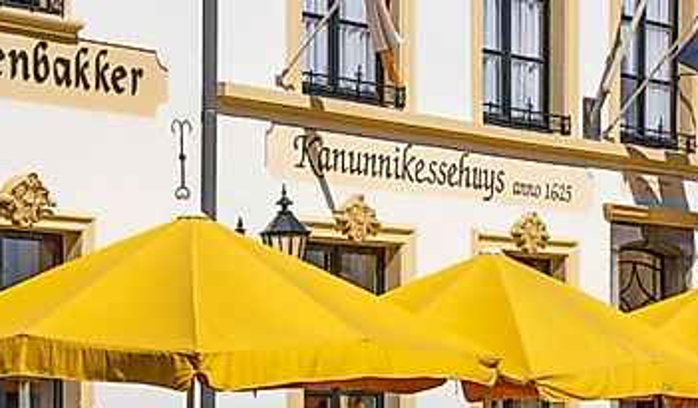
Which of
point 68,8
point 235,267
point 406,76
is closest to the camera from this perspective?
point 235,267

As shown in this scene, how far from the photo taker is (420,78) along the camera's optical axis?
1839 centimetres

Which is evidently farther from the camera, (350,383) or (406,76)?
(406,76)

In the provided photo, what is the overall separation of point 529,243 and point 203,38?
13.7ft

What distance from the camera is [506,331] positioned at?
14872mm

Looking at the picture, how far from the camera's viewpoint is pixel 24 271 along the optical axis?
1543 centimetres

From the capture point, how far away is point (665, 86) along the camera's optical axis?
21338 mm

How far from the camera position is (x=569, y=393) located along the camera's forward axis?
1444 centimetres

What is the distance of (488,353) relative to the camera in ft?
46.7

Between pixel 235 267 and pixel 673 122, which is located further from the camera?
pixel 673 122

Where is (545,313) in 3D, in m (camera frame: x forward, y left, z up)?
(15.25, -1.34, -0.74)

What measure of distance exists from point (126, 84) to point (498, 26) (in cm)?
459

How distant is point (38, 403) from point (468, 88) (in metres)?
5.13

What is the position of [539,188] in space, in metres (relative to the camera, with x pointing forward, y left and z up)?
(19.60, -1.66, 0.14)

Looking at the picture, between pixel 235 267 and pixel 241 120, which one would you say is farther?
pixel 241 120

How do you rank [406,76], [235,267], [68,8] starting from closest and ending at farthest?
1. [235,267]
2. [68,8]
3. [406,76]

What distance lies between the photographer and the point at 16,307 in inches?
516

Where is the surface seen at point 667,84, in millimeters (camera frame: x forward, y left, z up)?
(21352, -3030, 1138)

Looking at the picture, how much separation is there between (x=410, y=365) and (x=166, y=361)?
1.58 metres

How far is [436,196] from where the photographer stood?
18.5 metres

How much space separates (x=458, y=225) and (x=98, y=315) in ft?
21.5

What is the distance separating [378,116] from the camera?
1778 centimetres

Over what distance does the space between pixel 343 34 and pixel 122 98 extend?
2.61 metres
